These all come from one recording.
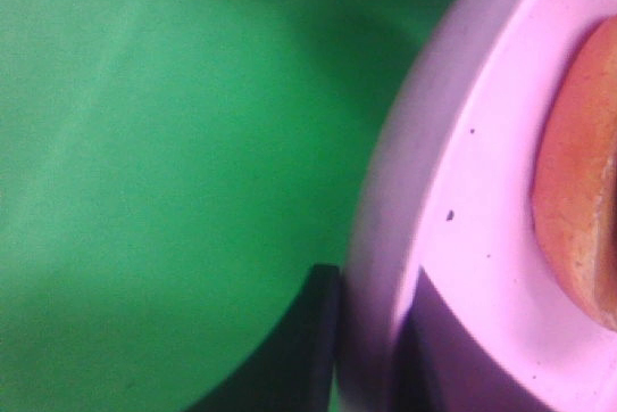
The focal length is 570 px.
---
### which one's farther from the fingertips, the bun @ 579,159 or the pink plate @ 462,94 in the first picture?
The bun.

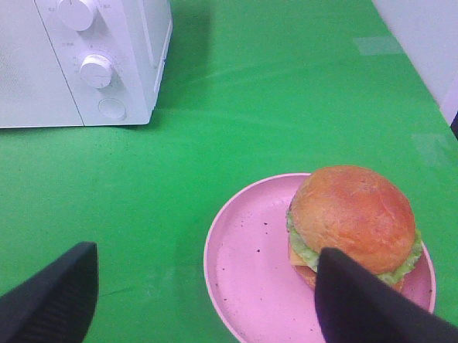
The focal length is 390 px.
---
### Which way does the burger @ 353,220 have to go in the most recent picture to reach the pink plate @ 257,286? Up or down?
Down.

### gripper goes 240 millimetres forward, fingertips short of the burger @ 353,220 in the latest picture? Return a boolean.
False

